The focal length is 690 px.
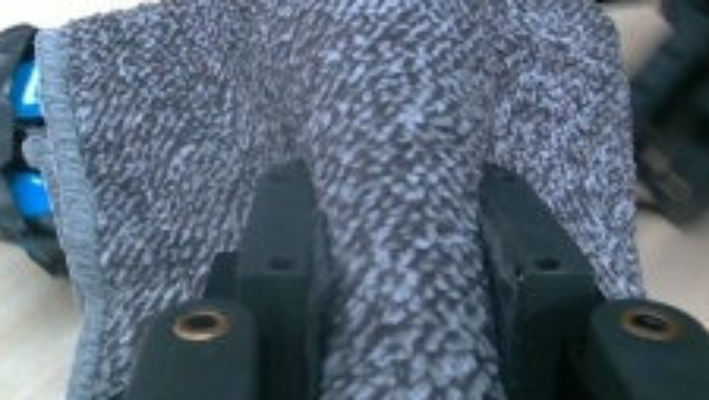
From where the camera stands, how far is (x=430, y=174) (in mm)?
84

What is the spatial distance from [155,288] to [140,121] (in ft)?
0.101

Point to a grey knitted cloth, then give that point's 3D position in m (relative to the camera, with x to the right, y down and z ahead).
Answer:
(395, 64), at (0.005, -0.018, 0.091)

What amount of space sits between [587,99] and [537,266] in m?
0.051

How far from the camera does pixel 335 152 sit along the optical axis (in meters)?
0.088

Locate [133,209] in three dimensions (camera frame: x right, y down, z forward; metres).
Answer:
(-0.035, 0.001, 0.108)

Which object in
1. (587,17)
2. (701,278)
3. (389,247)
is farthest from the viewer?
(701,278)

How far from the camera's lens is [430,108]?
0.089 metres

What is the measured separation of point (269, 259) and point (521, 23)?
2.69 inches

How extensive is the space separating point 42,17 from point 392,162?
190mm

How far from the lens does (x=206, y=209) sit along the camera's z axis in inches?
4.15

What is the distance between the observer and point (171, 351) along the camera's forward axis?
63 millimetres

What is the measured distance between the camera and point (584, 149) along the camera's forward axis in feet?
0.350

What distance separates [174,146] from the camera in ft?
0.370

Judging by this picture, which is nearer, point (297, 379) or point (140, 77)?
point (297, 379)

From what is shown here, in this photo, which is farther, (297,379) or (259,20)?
(259,20)

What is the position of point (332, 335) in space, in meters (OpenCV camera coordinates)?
(-0.003, 0.015, 0.077)

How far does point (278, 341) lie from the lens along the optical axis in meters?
0.071
